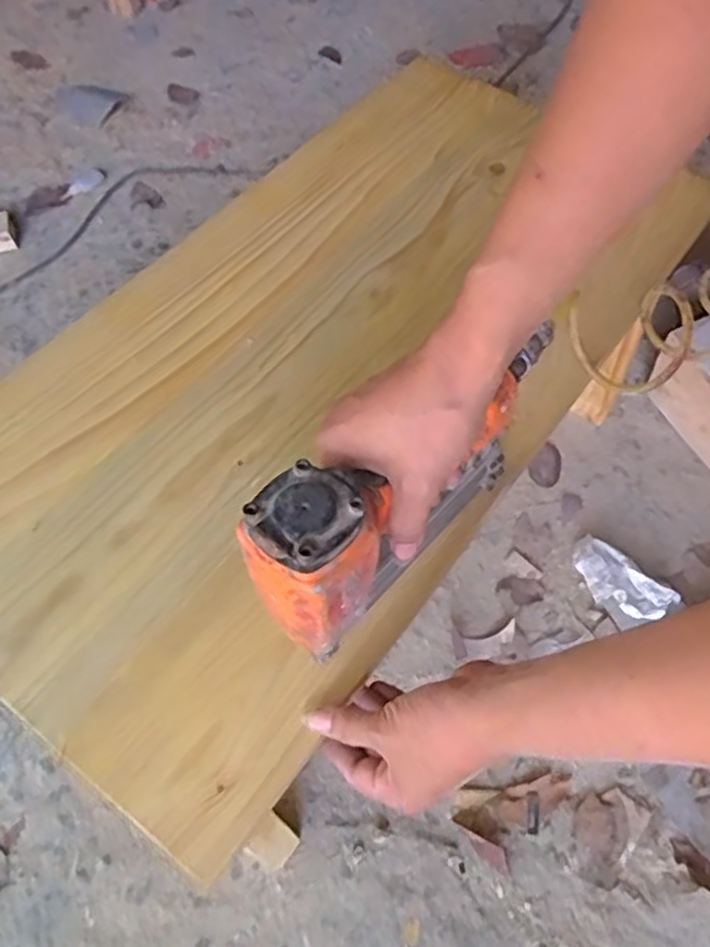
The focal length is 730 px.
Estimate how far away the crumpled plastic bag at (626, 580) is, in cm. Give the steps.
Opposite edges: (578, 541), (675, 612)
Real size ≈ 15.5 cm
Size in the image = √((675 − 578)² + (612 − 541)²) = 120 px
Depth = focal length × real size / size in the image = 730 × 15.5 / 120 = 94.3 cm
